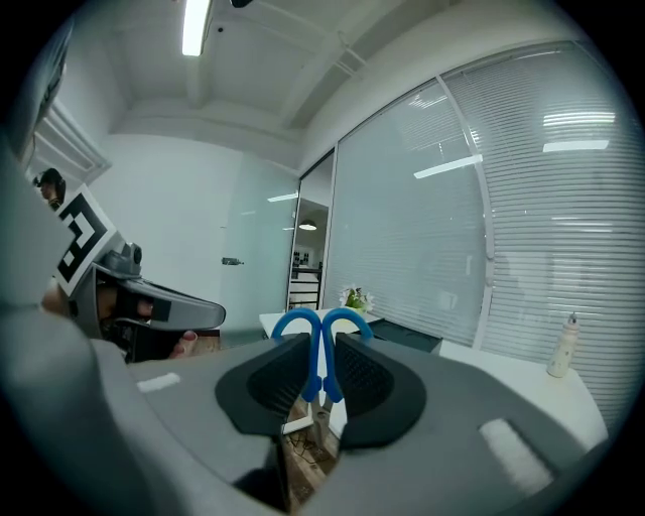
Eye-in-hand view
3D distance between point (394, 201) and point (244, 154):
1.94m.
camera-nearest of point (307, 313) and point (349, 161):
Point (307, 313).
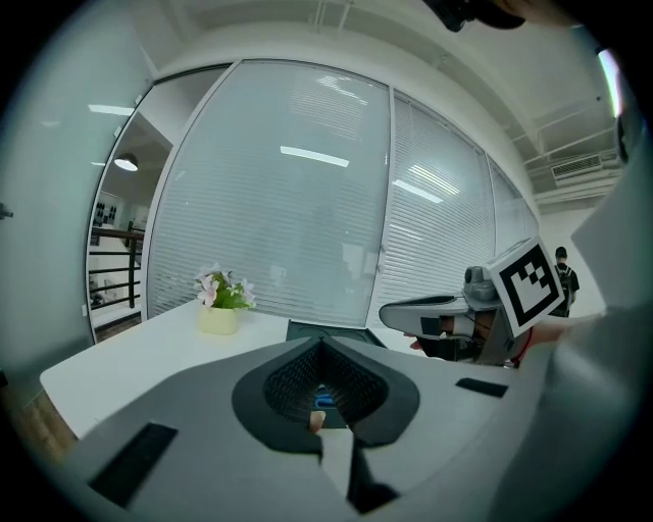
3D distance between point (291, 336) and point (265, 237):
0.43m.
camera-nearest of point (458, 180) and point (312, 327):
Point (312, 327).
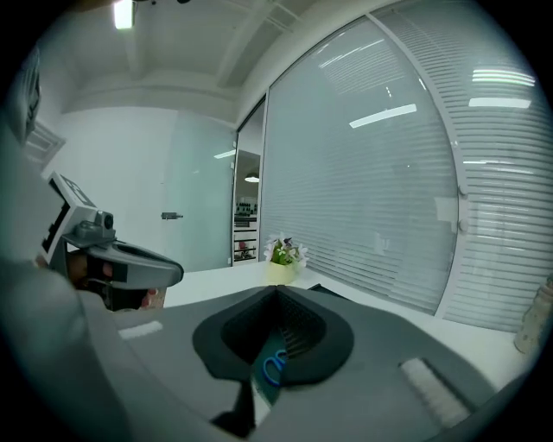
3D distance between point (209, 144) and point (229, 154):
0.33m.
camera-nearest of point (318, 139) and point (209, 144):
Point (318, 139).
